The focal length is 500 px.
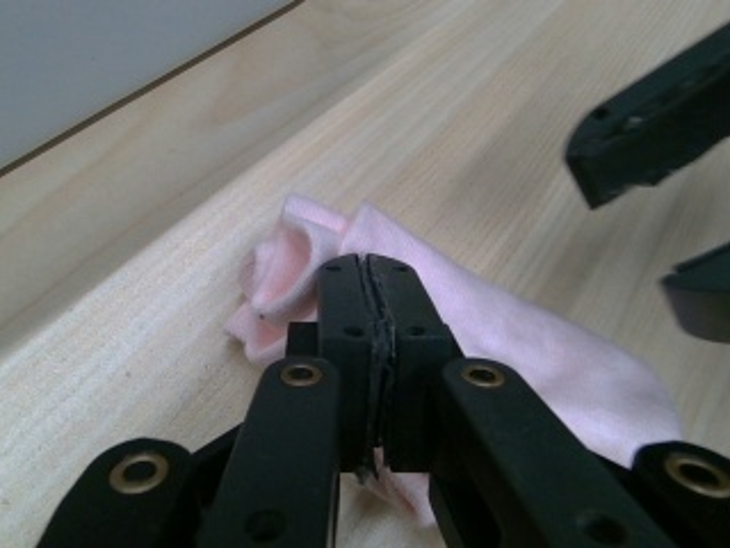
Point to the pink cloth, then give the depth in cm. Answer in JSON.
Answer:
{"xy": [532, 332], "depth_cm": 10.6}

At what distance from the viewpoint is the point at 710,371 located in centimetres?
15.6

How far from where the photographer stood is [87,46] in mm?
117

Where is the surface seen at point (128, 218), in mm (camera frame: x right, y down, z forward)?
(-64, -15, 128)

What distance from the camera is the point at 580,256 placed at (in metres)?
0.16

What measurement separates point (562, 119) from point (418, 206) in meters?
0.08

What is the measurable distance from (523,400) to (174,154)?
0.392 feet

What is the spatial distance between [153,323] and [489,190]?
0.11 meters

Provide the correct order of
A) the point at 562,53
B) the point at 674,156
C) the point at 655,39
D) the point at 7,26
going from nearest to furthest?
the point at 7,26 < the point at 674,156 < the point at 562,53 < the point at 655,39

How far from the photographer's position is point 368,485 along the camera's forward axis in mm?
100

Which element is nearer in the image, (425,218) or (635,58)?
(425,218)

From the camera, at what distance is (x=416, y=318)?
81 mm

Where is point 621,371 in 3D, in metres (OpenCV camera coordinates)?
(0.052, 0.020, 0.105)

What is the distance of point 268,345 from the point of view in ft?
0.34

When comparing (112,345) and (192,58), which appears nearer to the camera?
(112,345)

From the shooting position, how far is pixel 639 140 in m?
0.12

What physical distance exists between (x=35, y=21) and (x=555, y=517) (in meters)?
0.13

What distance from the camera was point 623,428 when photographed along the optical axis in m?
0.10
